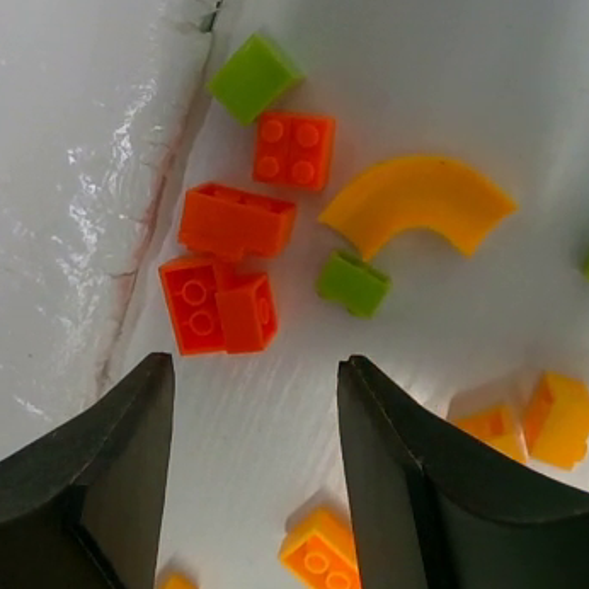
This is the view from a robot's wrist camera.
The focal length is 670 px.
Query: In a mirrored copy of this image, which would be further right, the red lego brick at (293, 157) or the yellow arch?
Options: the yellow arch | the red lego brick
Result: the red lego brick
Query: Of the two ends of the x-interval covering the small green brick at (259, 72) and the yellow arch, which, left or right, is set by the small green brick at (259, 72)?
Options: left | right
Result: left
Query: Cropping away the upper part of the picture bit by bit, which of the small green brick at (259, 72) or the yellow arch is the last to remain?
Options: the yellow arch | the small green brick
Result: the yellow arch
Query: If the robot must leave behind whichever item appears nearer the top of the photo, which of the yellow arch or the small green brick at (259, 72) does it take?
Options: the yellow arch | the small green brick
Result: the yellow arch
